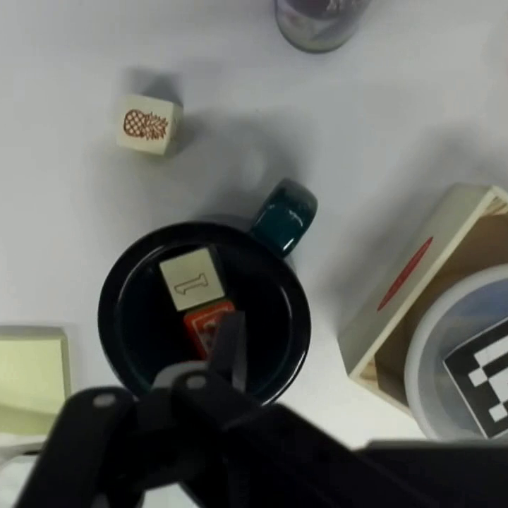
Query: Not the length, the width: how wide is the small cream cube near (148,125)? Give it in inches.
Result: Roughly 1.2 in
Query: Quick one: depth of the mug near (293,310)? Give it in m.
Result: Roughly 0.260 m
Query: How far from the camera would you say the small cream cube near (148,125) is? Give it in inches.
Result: Roughly 11.5 in
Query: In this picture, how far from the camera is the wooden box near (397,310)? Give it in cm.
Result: Roughly 28.0 cm
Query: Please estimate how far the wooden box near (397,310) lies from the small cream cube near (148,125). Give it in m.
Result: Roughly 0.172 m
